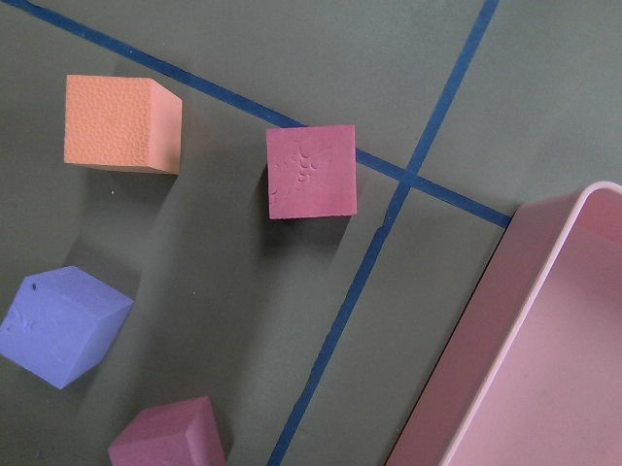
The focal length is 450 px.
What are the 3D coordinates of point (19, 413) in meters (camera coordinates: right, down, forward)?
(-0.249, 0.155, 0.381)

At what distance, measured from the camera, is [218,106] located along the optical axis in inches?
14.17

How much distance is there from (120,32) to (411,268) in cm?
30.0

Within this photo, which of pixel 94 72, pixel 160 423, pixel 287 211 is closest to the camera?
pixel 287 211

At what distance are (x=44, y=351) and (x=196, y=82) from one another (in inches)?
9.07

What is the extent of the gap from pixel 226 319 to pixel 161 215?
10.1 cm

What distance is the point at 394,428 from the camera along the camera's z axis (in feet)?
1.204

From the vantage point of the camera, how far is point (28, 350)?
0.316 meters

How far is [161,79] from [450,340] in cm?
31.1

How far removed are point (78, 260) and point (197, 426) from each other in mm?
167

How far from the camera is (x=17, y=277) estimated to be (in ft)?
1.231

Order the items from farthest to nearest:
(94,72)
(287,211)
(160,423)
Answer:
(94,72), (160,423), (287,211)

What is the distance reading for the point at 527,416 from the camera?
35.9cm

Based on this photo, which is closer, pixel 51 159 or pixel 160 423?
pixel 160 423

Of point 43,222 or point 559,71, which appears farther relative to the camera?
point 43,222

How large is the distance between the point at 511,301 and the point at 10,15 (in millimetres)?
439

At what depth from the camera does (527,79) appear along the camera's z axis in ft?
1.141

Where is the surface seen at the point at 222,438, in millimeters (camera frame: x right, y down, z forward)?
(-75, 172, 374)

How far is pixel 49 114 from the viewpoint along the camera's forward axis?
1.202 feet

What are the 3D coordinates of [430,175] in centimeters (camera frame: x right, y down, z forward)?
(9.3, -4.5, 35.5)

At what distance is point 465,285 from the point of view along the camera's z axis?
0.358m

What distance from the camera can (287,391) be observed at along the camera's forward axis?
369 millimetres

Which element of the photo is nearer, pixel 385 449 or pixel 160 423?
pixel 160 423
